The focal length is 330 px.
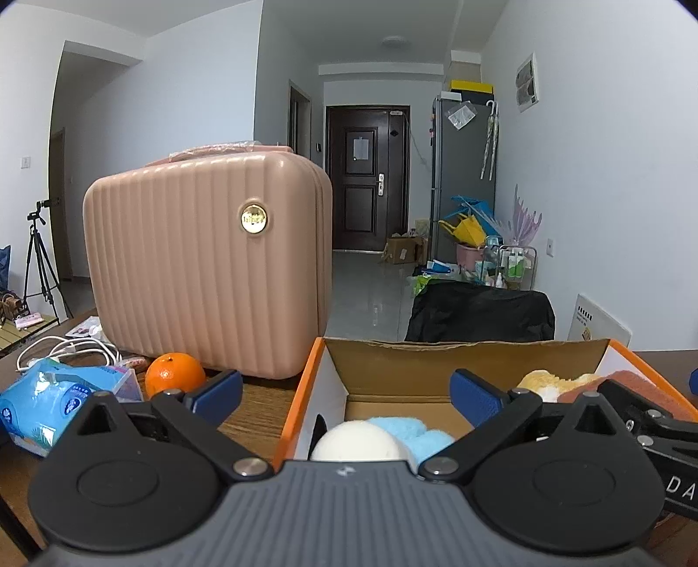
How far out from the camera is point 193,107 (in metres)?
2.27

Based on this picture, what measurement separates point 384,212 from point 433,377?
14.339 feet

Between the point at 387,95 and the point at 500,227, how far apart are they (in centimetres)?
292.1

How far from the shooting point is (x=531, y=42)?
1.35m

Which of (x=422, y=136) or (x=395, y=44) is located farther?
(x=422, y=136)

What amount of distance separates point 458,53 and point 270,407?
12.560ft

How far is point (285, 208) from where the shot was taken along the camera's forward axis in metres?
0.27

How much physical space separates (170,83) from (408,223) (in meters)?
3.49

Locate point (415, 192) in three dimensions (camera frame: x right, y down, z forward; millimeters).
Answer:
(937, -1377, 4311)

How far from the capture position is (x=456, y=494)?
50 millimetres

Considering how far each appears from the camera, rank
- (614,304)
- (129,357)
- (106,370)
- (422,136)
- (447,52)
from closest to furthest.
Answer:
1. (106,370)
2. (129,357)
3. (614,304)
4. (447,52)
5. (422,136)

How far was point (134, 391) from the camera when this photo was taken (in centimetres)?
25.1

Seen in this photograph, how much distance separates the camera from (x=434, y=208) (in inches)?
106.87

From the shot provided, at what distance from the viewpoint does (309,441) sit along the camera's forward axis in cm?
19.3

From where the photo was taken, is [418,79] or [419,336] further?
[418,79]

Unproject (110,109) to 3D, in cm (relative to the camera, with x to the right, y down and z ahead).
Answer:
(-251.2, -193.3, 236.0)

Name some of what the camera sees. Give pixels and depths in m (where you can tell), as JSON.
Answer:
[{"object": "pink ribbed case", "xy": [204, 266], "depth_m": 0.295}, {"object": "orange-rimmed cardboard box", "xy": [392, 371], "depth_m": 0.301}, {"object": "blue tissue pack", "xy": [57, 399]}, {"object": "light blue fluffy toy", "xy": [418, 434], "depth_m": 0.221}, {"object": "white plush ball", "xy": [356, 442], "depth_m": 0.170}, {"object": "brown cake-shaped plush", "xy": [632, 384]}]

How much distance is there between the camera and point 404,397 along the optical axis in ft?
1.01
